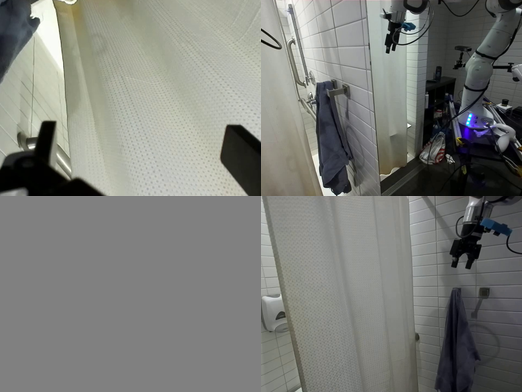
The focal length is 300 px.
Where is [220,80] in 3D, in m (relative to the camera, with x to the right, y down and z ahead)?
(0.165, -0.032, 0.601)

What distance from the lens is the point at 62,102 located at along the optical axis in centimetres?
140.8

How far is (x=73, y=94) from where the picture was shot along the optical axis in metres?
0.79

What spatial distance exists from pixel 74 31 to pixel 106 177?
2.183ft

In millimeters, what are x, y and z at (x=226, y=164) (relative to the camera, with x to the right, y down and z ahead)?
(49, 34, 166)

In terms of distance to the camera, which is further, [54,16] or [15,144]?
[54,16]

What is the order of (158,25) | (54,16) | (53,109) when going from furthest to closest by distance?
(54,16) > (53,109) > (158,25)

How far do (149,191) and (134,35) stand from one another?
22.02 inches

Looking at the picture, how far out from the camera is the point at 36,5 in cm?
144.9

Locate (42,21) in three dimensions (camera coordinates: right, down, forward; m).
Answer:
(-0.446, -0.386, 1.499)

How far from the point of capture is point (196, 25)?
0.82 meters

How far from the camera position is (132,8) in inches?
41.16

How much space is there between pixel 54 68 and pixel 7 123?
81.4 centimetres

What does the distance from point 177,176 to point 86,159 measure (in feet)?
0.66

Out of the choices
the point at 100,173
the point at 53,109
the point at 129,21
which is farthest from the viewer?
the point at 53,109

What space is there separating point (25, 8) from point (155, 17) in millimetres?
364

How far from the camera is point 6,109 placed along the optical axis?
0.80m

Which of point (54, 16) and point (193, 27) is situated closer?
point (193, 27)

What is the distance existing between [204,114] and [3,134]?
471mm

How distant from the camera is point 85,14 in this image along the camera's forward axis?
105.9cm

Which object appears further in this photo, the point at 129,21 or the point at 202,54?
the point at 129,21

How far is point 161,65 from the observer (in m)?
0.77

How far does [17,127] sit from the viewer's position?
0.82m
